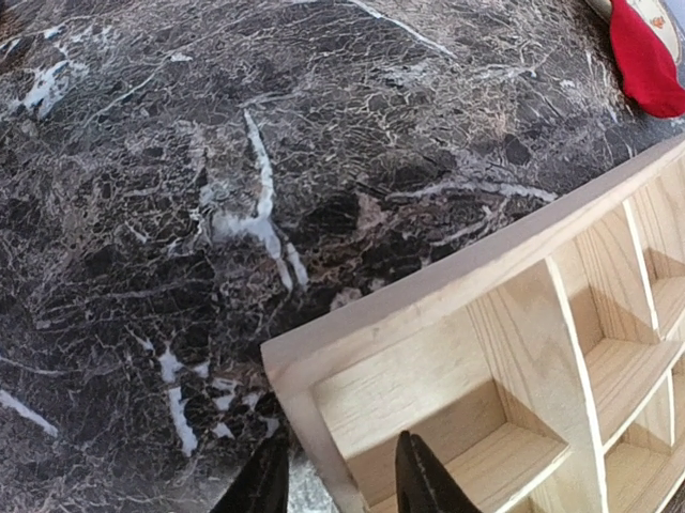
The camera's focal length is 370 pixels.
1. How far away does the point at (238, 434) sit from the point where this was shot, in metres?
0.117
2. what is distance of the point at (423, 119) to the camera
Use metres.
0.148
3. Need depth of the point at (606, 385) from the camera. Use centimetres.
12.0
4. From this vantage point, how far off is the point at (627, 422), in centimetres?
9.3
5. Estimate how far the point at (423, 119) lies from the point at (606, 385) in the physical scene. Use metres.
0.140
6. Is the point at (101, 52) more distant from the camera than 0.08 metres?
yep
